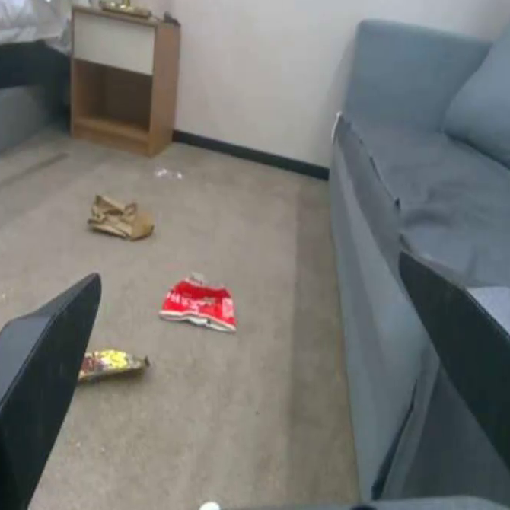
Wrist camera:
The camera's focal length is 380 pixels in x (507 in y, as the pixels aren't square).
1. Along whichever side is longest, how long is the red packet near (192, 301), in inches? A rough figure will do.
I'd guess 6 in.
